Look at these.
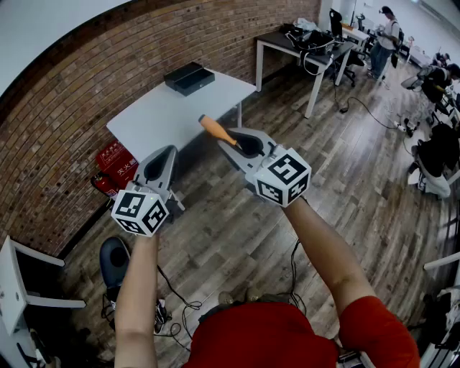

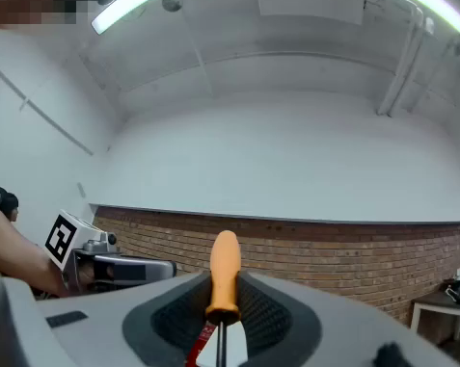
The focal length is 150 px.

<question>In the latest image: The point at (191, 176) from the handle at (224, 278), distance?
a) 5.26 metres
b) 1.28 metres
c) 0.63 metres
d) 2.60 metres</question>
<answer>b</answer>
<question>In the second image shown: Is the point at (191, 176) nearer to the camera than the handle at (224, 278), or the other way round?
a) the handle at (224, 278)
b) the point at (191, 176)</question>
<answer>a</answer>
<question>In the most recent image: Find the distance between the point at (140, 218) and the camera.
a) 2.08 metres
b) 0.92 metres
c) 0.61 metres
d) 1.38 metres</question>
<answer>d</answer>
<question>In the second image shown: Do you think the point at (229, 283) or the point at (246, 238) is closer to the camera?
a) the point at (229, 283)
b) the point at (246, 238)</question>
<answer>a</answer>
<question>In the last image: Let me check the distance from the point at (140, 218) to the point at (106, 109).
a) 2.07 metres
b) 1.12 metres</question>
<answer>a</answer>
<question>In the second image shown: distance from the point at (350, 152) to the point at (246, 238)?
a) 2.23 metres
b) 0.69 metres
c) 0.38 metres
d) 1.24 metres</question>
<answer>d</answer>
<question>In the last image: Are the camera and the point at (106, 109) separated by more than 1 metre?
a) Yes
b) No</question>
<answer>a</answer>
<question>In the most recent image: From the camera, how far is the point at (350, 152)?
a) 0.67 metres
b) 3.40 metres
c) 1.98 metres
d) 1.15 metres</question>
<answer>d</answer>
